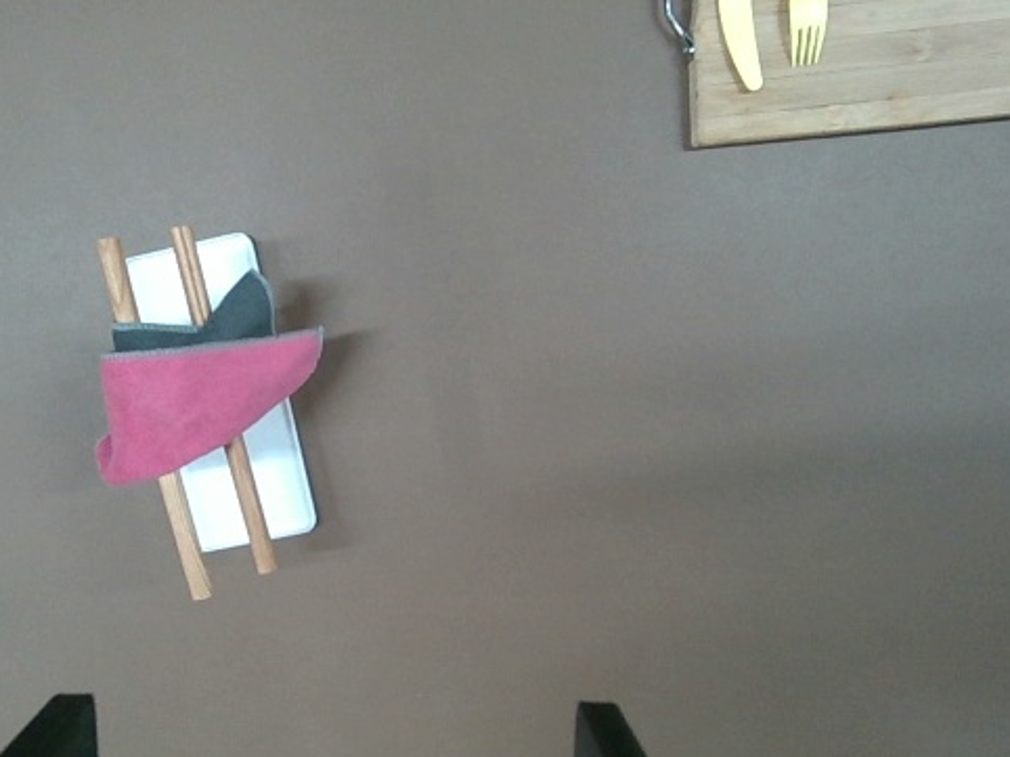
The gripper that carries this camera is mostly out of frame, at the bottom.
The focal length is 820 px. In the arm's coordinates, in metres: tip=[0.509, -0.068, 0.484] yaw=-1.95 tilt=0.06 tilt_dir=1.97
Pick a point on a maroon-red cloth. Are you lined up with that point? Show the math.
Maroon-red cloth: pixel (179, 401)
Spot straight below the gripper: (400, 440)
Error right in the picture ~ -0.134 m
Error up in the picture ~ 0.045 m
Picture right, in the arm's axes = (cos(yaw), sin(yaw)) = (cos(-1.95), sin(-1.95)) = (-0.370, -0.929)
Picture up, in the arm's axes = (-sin(yaw), cos(yaw)) = (0.929, -0.370)
Move = error right * picture right + error up * picture up = -0.134 * (-0.370, -0.929) + 0.045 * (0.929, -0.370) = (0.091, 0.108) m
Goal = tip + move = (0.509, -0.068) + (0.091, 0.108) = (0.600, 0.040) m
Distance to move = sqrt(0.091**2 + 0.108**2) = 0.141 m
Lined up (within 0.02 m)? 0.141 >= 0.02, so no
